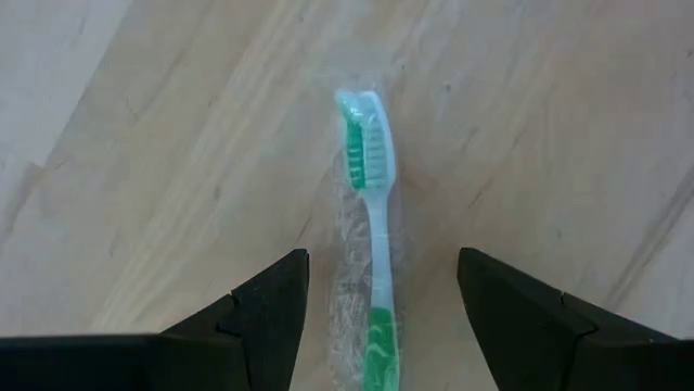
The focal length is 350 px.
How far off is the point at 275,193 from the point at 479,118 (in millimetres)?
69

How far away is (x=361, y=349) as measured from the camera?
0.113m

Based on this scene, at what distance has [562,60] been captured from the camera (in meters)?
0.104

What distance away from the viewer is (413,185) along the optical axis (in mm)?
110

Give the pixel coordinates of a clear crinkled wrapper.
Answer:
(364, 244)

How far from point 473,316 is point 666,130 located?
0.255ft

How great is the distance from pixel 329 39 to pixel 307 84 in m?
0.016

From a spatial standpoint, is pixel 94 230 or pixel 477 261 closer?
pixel 477 261

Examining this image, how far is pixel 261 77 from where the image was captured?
0.382ft

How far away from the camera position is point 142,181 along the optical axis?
123 mm

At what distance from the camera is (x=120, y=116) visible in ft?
0.405

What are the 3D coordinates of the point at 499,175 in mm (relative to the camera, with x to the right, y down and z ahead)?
(46, -7, 107)

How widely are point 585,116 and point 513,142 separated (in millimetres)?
22

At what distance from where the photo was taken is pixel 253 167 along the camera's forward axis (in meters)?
0.117

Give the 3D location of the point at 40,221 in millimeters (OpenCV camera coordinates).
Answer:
(-114, 8, 128)

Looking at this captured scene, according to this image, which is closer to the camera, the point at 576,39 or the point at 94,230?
the point at 576,39

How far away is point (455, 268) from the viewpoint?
109 millimetres
